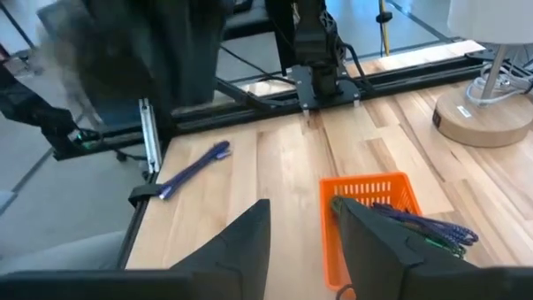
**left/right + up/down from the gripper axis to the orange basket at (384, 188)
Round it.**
right: 13cm, down: 11cm

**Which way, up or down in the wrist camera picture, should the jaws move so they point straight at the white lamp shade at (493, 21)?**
up

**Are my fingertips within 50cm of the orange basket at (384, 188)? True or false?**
true

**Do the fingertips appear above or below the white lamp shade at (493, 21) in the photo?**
below

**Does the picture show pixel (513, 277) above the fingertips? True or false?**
false

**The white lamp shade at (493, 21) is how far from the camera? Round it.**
around 34cm

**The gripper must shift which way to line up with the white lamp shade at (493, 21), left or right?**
right

